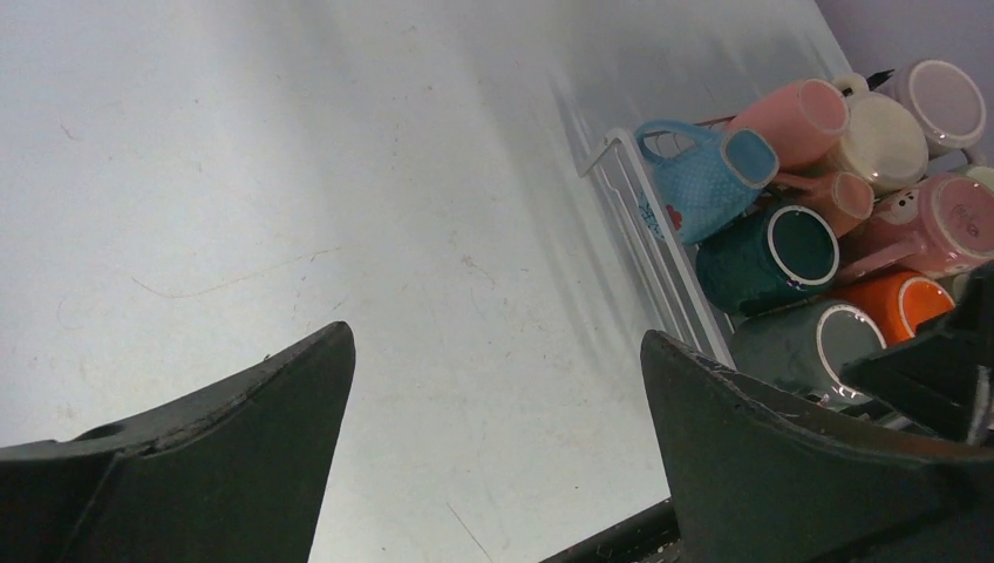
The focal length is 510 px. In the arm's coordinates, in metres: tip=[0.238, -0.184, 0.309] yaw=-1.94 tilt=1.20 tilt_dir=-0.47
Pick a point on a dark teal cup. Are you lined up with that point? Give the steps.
Dark teal cup: at (768, 260)
Going straight down, the gripper lands at: (413, 408)
Offset right in the picture ≈ 0.267 m
Offset up in the picture ≈ 0.110 m
Picture right, in the arm's axes = (cos(yaw), sin(yaw)) = (cos(-1.94), sin(-1.94)) = (-0.361, -0.933)
Picture up, in the arm's axes = (-sin(yaw), cos(yaw)) = (0.933, -0.361)
Move = offset right × picture right + offset up × picture up = 0.267 × (-0.361, -0.933) + 0.110 × (0.933, -0.361) = (0.006, -0.289) m
Goal = tip + move = (0.238, -0.184) + (0.006, -0.289) = (0.244, -0.473) m
Length of the move = √(0.006² + (-0.289)²) = 0.289 m
Lined up (within 0.02 m)? 0.289 ≥ 0.02, so no
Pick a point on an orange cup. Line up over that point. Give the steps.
Orange cup: at (901, 299)
Going straight down, the gripper lands at: (413, 408)
Offset right in the picture ≈ 0.389 m
Offset up in the picture ≈ 0.083 m
Picture right, in the arm's axes = (cos(yaw), sin(yaw)) = (cos(-1.94), sin(-1.94)) = (-0.361, -0.933)
Picture up, in the arm's axes = (-sin(yaw), cos(yaw)) = (0.933, -0.361)
Move = offset right × picture right + offset up × picture up = 0.389 × (-0.361, -0.933) + 0.083 × (0.933, -0.361) = (-0.063, -0.393) m
Goal = tip + move = (0.238, -0.184) + (-0.063, -0.393) = (0.175, -0.577) m
Length of the move = √((-0.063)² + (-0.393)²) = 0.398 m
Already lined up (within 0.02 m)? 0.398 ≥ 0.02, so no
